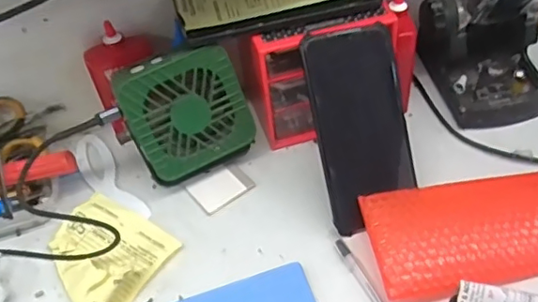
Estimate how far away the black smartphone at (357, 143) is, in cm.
47.8
